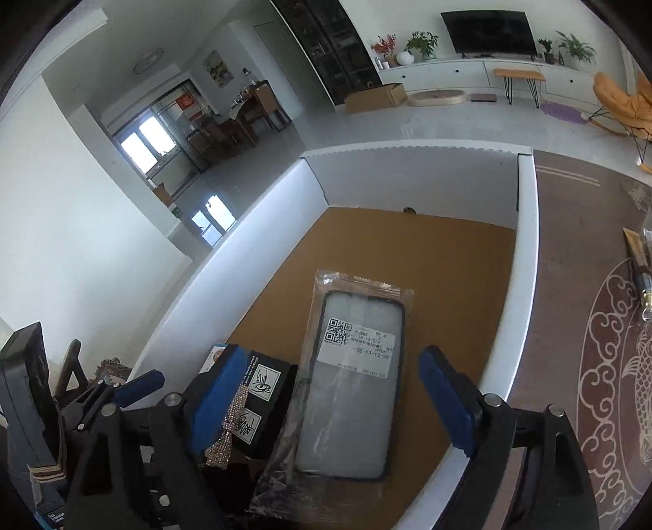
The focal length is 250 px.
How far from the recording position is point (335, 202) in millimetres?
370

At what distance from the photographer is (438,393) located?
8.5 centimetres

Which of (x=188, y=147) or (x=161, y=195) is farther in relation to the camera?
(x=188, y=147)

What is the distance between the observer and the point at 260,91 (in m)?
3.020

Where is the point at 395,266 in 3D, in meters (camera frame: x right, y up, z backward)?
(0.070, 0.014, -0.263)

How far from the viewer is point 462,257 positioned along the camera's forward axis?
231mm

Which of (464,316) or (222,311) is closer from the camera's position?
(464,316)

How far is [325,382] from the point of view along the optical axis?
0.181m

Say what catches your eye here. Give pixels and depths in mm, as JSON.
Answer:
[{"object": "box floor", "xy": [448, 265], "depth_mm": 234}]

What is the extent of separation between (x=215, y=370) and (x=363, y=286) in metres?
0.157

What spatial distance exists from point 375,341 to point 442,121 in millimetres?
2118

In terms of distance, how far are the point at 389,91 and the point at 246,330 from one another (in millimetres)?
2682

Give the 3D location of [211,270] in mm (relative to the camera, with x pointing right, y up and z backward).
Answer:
(-145, 11, -283)

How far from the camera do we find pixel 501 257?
0.210 meters

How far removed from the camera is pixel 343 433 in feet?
0.527

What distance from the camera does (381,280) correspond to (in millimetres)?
261

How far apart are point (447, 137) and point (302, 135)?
1.979 metres

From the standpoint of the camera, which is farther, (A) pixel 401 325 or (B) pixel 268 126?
(B) pixel 268 126
